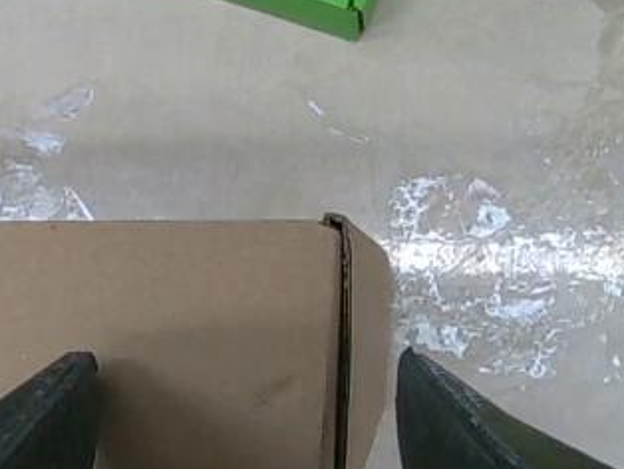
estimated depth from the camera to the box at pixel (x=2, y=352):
0.15 meters
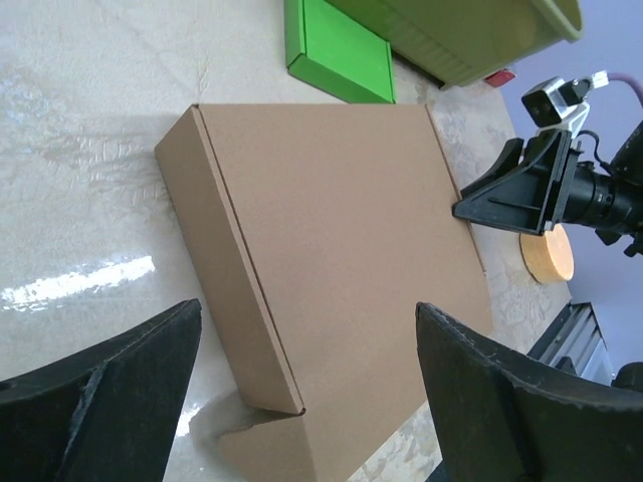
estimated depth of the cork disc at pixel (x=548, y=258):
0.59 meters
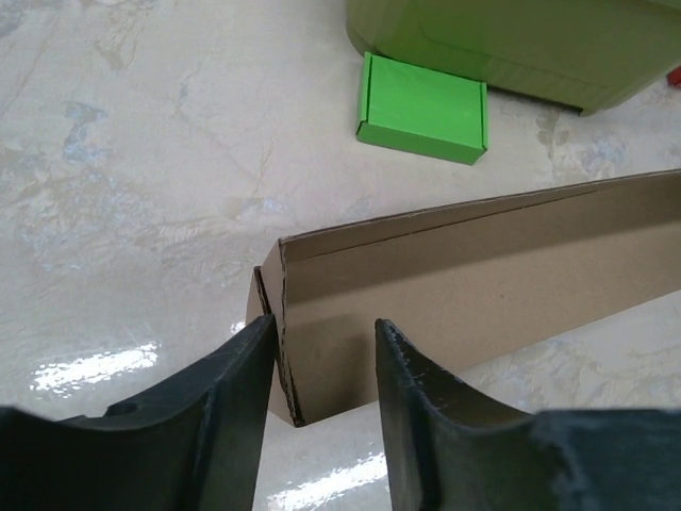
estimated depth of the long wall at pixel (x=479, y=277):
0.21 meters
